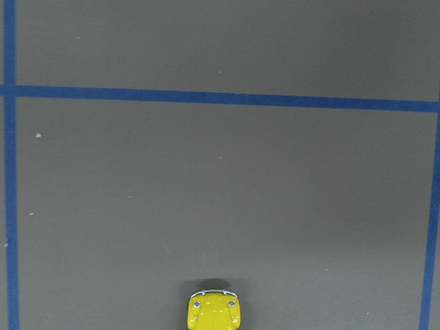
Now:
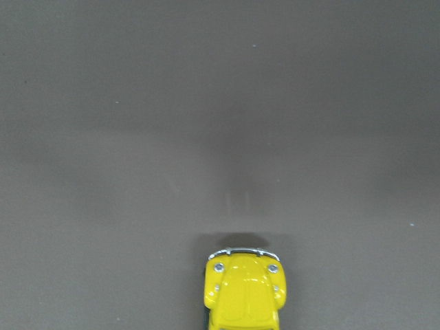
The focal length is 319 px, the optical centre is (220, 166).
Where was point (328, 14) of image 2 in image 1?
[268, 94]
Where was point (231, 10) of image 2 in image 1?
[192, 92]
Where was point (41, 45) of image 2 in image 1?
[39, 123]
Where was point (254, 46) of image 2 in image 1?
[210, 120]
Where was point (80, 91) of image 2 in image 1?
[72, 158]
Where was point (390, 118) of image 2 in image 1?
[318, 172]
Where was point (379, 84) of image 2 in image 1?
[309, 146]
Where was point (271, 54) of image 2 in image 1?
[224, 126]
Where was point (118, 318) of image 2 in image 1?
out of view
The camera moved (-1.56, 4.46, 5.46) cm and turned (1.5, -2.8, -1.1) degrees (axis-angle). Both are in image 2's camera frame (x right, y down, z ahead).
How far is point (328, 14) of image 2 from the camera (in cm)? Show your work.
Match in image 1: (268, 94)
Lens distortion: small
Corrected for the turn = (268, 94) rotated by (-1.5, 2.8, 1.1) degrees = (285, 103)
Shift in y = 103 - 14 = 89 px
Pixels from centre = 103 - 166 = -63 px
Depth = (focal length * move down - pixels from centre * move ahead) / shift = (319 * 4.46 - (-63) * 5.46) / 89 = (1422.74 - (-343.98)) / 89 = 1766.72 / 89 = 19.9 cm
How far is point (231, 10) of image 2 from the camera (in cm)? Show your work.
Match in image 1: (192, 92)
Lens distortion: small
Corrected for the turn = (192, 92) rotated by (-1.5, 2.8, 1.1) degrees = (209, 101)
Shift in y = 101 - 10 = 91 px
Pixels from centre = 101 - 166 = -65 px
Depth = (focal length * move down - pixels from centre * move ahead) / shift = (319 * 4.46 - (-65) * 5.46) / 91 = (1422.74 - (-354.9)) / 91 = 1777.64 / 91 = 19.5 cm
